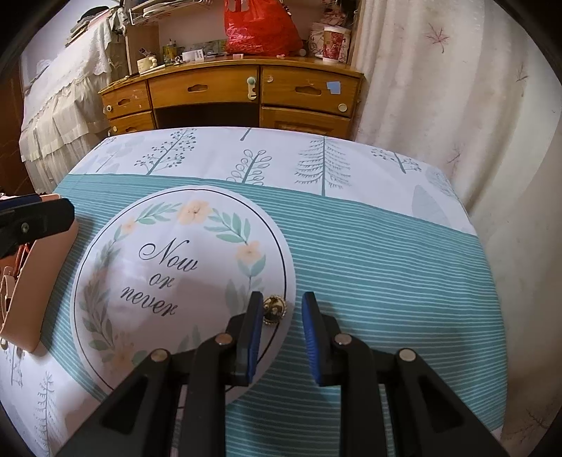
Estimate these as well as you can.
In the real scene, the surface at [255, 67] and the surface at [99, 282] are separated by 29.8 in, point to point.
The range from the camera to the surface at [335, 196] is 8.1 in.
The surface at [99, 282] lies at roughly 5.2 in from the camera.
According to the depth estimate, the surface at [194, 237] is 6.5 in from the camera.
